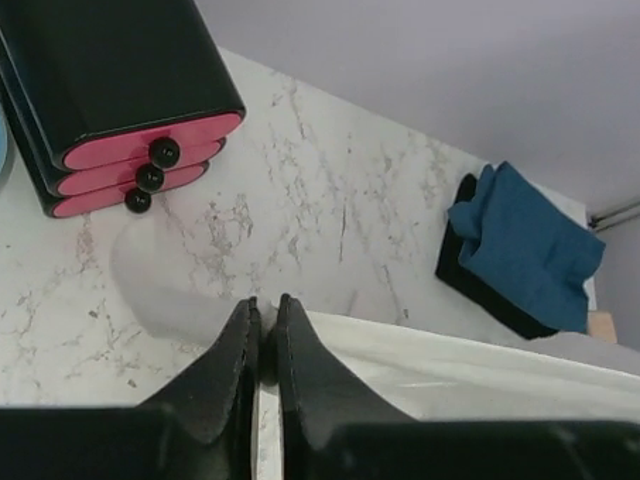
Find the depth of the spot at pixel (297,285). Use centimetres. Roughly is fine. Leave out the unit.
71

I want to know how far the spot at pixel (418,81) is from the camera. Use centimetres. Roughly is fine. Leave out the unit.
82

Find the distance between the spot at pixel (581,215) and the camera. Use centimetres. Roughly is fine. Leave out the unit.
107

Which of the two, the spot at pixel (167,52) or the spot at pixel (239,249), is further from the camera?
spot at pixel (239,249)

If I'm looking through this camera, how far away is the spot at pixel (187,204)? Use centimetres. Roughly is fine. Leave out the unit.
68

